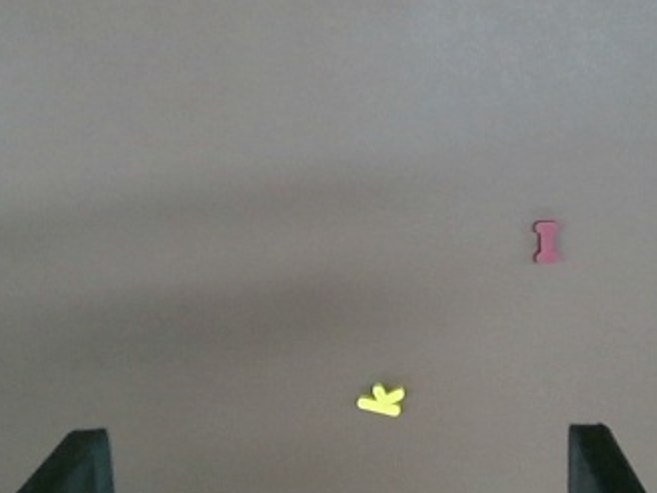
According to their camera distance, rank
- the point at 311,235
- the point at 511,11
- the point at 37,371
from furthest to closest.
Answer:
the point at 37,371 → the point at 311,235 → the point at 511,11

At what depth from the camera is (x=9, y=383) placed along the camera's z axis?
25.72 inches

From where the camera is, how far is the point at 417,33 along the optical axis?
1.851 ft

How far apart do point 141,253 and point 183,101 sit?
0.12m

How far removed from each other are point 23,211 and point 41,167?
38 mm

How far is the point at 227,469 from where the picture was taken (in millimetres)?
647

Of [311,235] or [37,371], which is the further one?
[37,371]

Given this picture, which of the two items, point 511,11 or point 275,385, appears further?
point 275,385

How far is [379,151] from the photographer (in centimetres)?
58.5

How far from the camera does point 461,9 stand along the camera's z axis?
1.828 feet

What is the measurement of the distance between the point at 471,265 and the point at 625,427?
17.6 centimetres

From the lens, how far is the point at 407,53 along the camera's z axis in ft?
1.86

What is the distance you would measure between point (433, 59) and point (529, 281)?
0.607ft

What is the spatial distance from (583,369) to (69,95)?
45.0cm

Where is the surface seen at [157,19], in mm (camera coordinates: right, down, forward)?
(-129, -173, 584)

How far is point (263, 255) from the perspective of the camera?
0.61 metres

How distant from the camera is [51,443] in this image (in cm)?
65.9

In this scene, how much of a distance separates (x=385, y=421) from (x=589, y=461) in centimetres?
50.1

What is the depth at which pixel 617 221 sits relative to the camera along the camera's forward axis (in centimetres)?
57.5

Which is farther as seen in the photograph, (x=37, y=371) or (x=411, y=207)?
(x=37, y=371)

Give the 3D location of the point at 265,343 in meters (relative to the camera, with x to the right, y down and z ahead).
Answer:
(-0.048, 0.074, 0.624)

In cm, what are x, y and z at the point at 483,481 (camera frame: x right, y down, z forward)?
(12.3, 18.4, 62.6)

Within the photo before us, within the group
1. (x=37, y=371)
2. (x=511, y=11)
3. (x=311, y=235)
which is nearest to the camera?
(x=511, y=11)
